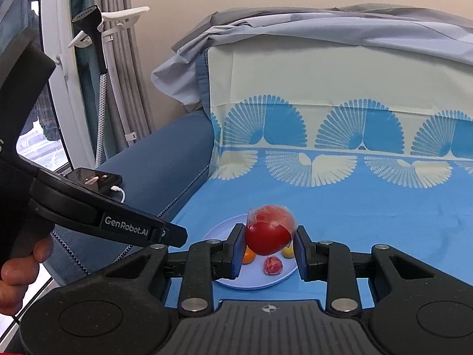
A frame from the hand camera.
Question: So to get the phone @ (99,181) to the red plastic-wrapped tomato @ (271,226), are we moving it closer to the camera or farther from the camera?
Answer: Closer

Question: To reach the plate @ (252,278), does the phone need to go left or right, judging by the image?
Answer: Right

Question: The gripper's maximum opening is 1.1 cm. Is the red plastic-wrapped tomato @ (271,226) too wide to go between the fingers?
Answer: Yes

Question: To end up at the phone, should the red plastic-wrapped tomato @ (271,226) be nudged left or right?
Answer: Left

